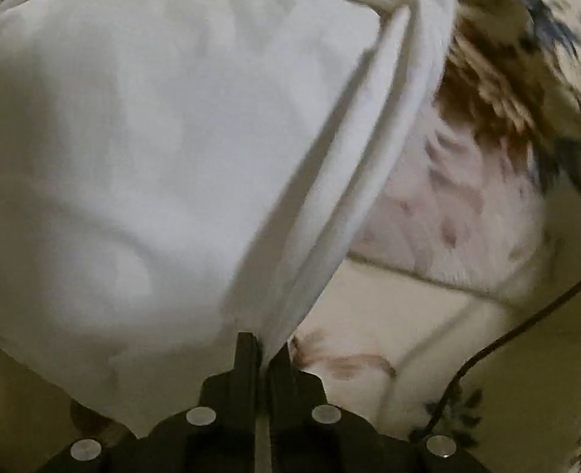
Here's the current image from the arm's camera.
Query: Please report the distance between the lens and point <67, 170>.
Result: 14.1 centimeters
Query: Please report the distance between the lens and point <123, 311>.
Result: 13.5 centimeters
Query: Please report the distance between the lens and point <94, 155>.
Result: 14.2 centimeters
